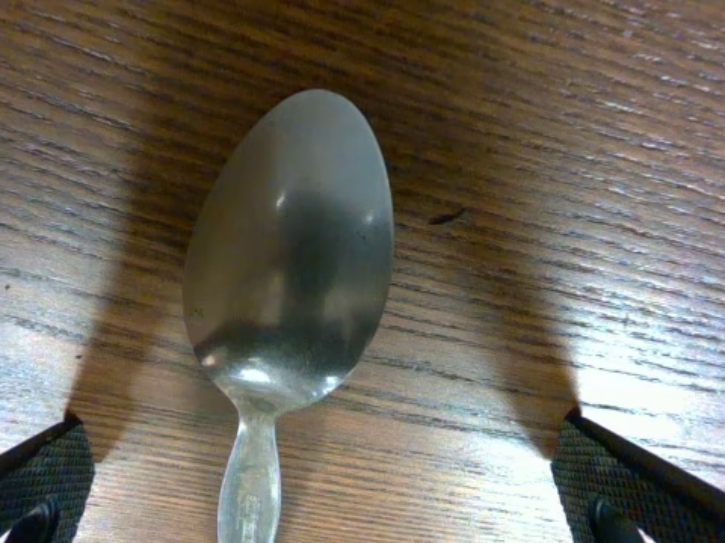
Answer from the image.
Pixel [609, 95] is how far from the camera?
6.9 centimetres
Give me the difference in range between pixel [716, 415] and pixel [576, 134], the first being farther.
2.7 centimetres
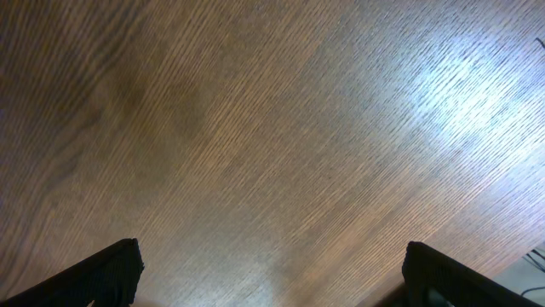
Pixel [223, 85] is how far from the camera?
19.5 centimetres
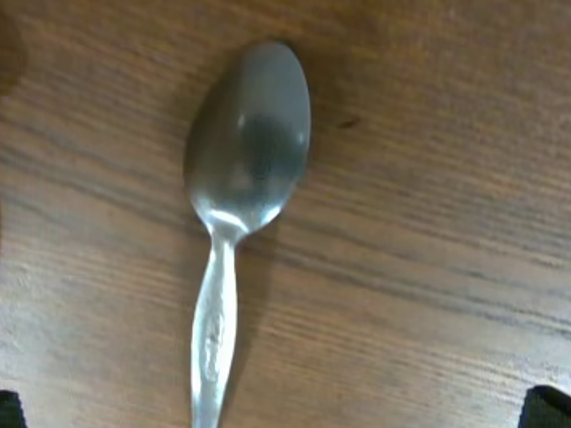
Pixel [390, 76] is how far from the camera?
12.2 centimetres
